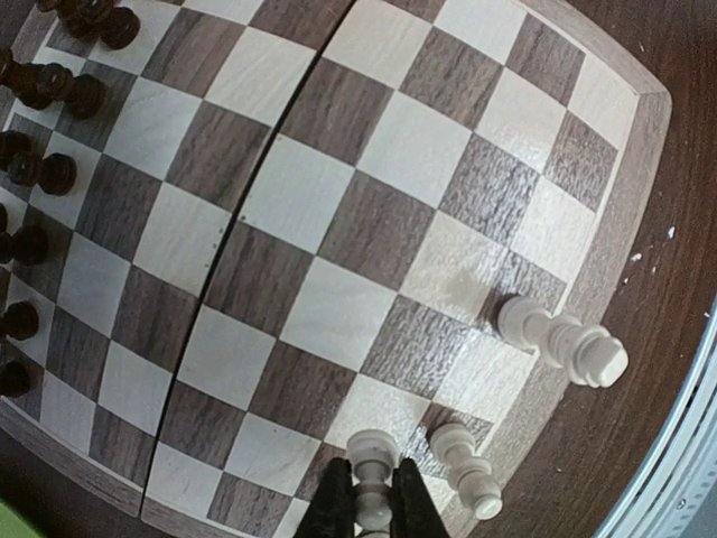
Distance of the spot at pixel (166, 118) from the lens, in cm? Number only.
10.8
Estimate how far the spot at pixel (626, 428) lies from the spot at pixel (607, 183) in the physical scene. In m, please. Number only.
0.147
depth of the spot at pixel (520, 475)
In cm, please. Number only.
17.1
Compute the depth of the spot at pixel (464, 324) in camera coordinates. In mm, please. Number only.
129
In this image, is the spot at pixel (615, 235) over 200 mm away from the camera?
Nope
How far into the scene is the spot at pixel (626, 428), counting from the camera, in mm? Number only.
176
